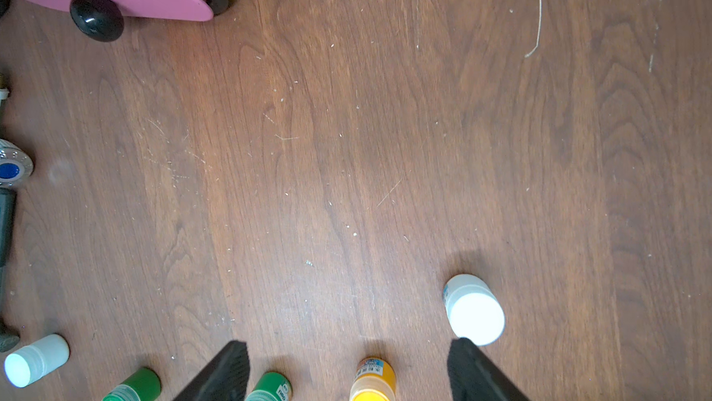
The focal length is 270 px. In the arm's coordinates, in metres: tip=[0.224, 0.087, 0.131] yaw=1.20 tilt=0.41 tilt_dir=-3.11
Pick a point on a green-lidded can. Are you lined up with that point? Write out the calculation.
Green-lidded can: at (131, 397)
Going straight down, the gripper lands at: (380, 256)
Gap right in the image ≈ -0.221 m
Gap up in the image ≈ -0.129 m
Image right, in the arm's axes = (cos(yaw), sin(yaw)) = (cos(1.20), sin(1.20)) = (0.362, 0.932)
Image up, in the arm's axes = (-sin(yaw), cos(yaw)) = (-0.932, 0.362)
Move = gap right * image right + gap up * image up = -0.221 * (0.362, 0.932) + (-0.129) * (-0.932, 0.362) = (0.040, -0.253) m
New position = tip + move = (0.224, 0.087) + (0.040, -0.253) = (0.264, -0.166) m
Length of the move = sqrt(0.040^2 + (-0.253)^2) = 0.256 m
Lined up (within 0.02 m)? 0.256 >= 0.02, so no
